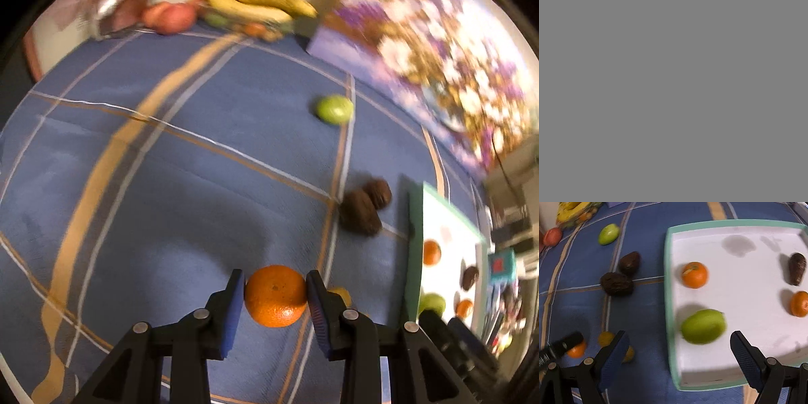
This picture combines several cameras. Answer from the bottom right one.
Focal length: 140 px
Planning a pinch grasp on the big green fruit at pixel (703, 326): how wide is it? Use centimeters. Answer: Approx. 5.0 centimetres
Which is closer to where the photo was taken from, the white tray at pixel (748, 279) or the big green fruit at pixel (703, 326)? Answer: The big green fruit
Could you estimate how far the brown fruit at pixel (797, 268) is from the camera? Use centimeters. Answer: Approx. 14.9 centimetres
